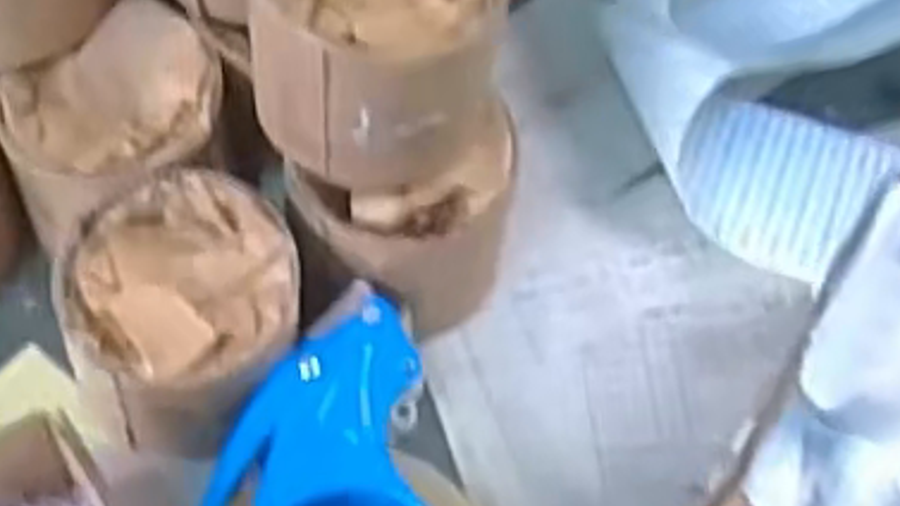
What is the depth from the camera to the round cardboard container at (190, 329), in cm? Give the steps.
Opposite edges: (175, 167), (175, 457)
Actual span across the line of sight ≈ 11.5 cm
Span in pixels = 457 - 167 = 290 px
Focal length ≈ 1370 px
Distance = focal length * actual span / span in pixels = 1370 * 11.5 / 290 = 54.3 cm
